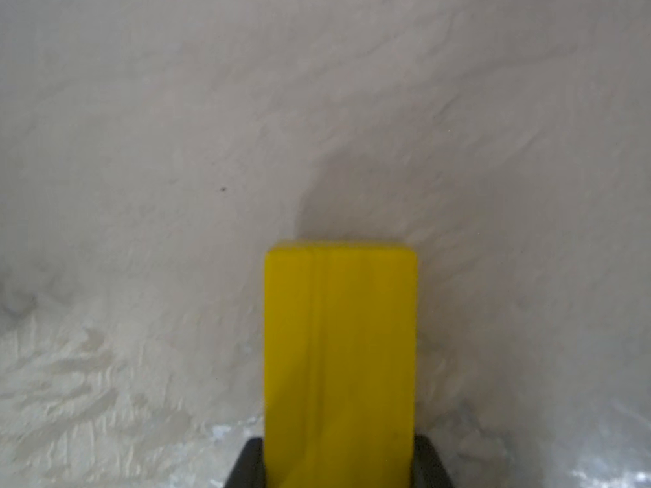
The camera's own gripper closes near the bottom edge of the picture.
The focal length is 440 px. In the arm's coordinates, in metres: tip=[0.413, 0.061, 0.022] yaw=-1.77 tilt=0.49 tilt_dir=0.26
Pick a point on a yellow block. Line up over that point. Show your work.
Yellow block: pixel (340, 348)
Spot straight below the gripper: (345, 471)
Gap right in the picture ≈ 0.001 m
Gap up in the picture ≈ 0.028 m
Picture right, in the arm's axes = (cos(yaw), sin(yaw)) = (cos(-1.77), sin(-1.77)) = (-0.198, -0.980)
Picture up, in the arm's axes = (-sin(yaw), cos(yaw)) = (0.980, -0.198)
Move = gap right * picture right + gap up * picture up = 0.001 * (-0.198, -0.980) + 0.028 * (0.980, -0.198) = (0.027, -0.007) m
Goal = tip + move = (0.413, 0.061) + (0.027, -0.007) = (0.440, 0.054) m
Distance to move = sqrt(0.027^2 + (-0.007)^2) = 0.028 m
Already lined up (within 0.02 m)? 0.028 >= 0.02, so no
